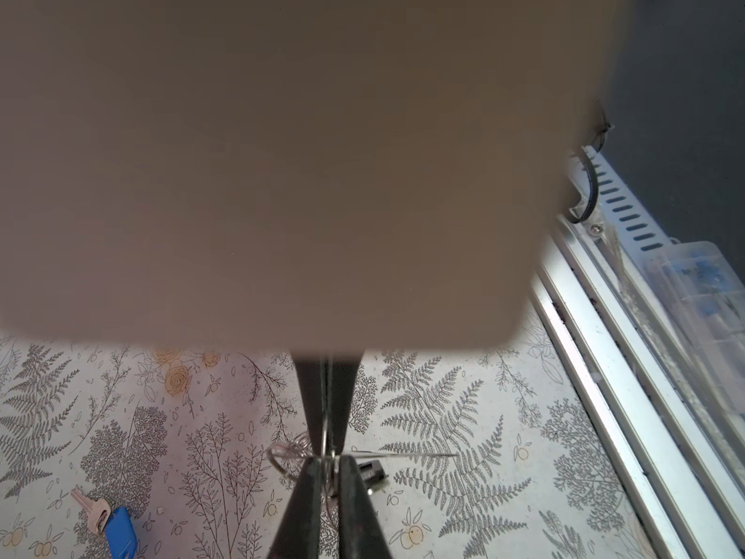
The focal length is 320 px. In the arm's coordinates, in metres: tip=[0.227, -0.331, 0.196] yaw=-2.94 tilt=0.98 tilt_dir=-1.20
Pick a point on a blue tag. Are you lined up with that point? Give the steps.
Blue tag: pixel (118, 530)
Spot straight below the gripper: (386, 471)
Error right in the picture ≈ -0.227 m
Error up in the picture ≈ -0.039 m
Picture right, in the arm's axes = (cos(yaw), sin(yaw)) = (cos(-2.94), sin(-2.94)) = (-0.980, -0.200)
Picture up, in the arm's axes = (-sin(yaw), cos(yaw)) = (0.200, -0.980)
Move = error right * picture right + error up * picture up = -0.227 * (-0.980, -0.200) + (-0.039) * (0.200, -0.980) = (0.215, 0.084) m
Goal = tip + move = (0.227, -0.331) + (0.215, 0.084) = (0.442, -0.247) m
Length of the move = sqrt(0.215^2 + 0.084^2) = 0.231 m
Lined up (within 0.02 m)? 0.231 >= 0.02, so no
